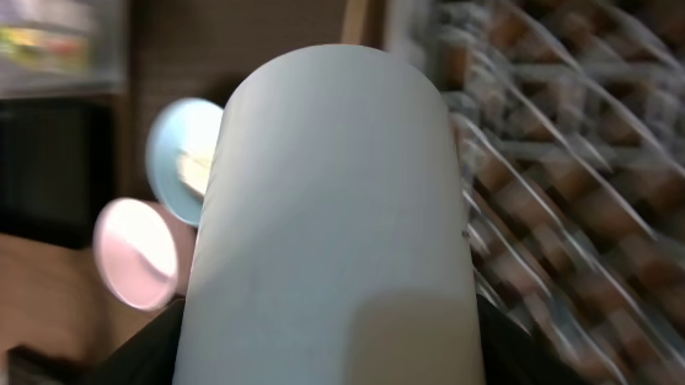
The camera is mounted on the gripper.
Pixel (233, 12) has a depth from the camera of 39.4 centimetres.
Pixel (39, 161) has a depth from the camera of 53.6 centimetres.
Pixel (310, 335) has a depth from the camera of 6.0 centimetres.
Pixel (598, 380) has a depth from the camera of 6.1 centimetres.
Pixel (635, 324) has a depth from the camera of 29.2 centimetres.
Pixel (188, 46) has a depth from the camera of 41.8 centimetres.
